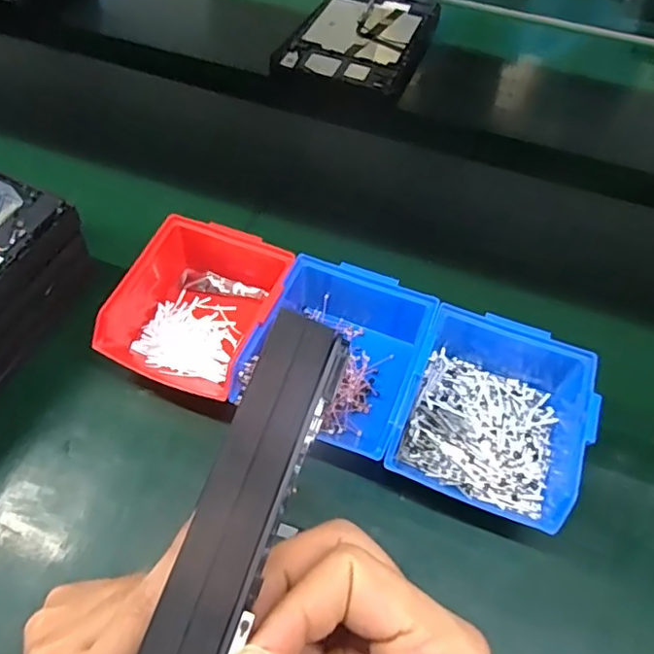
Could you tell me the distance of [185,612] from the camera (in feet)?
0.539

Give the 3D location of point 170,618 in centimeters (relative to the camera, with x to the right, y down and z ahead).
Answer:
(-4.5, 8.4, 16.3)

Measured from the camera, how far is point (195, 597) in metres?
0.166

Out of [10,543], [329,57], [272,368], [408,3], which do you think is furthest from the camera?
[408,3]

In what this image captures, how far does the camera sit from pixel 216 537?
0.569ft

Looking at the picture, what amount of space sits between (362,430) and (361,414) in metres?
0.014

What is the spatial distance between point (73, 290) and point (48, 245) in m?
0.055

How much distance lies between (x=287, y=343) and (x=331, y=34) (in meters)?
0.683

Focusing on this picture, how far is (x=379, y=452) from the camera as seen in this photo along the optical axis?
0.429 metres

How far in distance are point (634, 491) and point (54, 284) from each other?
480 mm

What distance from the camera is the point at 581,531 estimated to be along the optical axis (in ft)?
1.380

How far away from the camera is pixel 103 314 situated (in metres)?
0.437

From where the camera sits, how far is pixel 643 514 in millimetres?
432

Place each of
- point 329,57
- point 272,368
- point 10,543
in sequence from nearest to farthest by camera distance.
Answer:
point 272,368 < point 10,543 < point 329,57

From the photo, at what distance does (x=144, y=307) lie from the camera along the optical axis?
502 millimetres

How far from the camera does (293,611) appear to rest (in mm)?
173

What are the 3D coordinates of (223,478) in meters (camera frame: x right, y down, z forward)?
(-0.033, 0.047, 0.179)

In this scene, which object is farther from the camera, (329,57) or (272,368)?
(329,57)

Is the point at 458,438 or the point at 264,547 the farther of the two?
the point at 458,438

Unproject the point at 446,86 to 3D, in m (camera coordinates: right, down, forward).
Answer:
(0.276, -0.560, 1.361)

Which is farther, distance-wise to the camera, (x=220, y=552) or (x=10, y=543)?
(x=10, y=543)

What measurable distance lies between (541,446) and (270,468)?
0.312 metres

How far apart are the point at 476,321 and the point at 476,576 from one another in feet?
0.601
